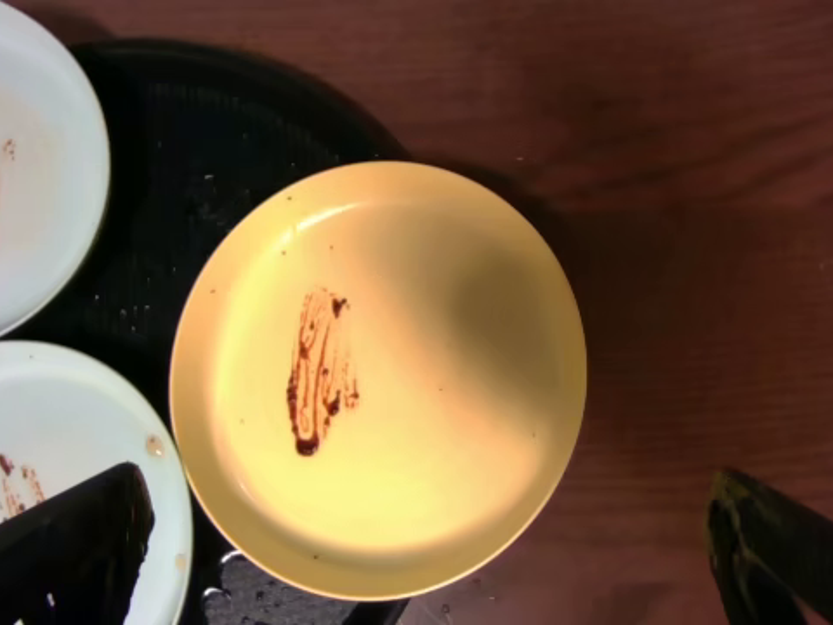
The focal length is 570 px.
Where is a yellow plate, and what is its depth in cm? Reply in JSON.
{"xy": [380, 358], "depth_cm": 26.0}
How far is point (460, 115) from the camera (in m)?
0.304
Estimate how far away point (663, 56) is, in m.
0.303
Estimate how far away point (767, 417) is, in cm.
26.2
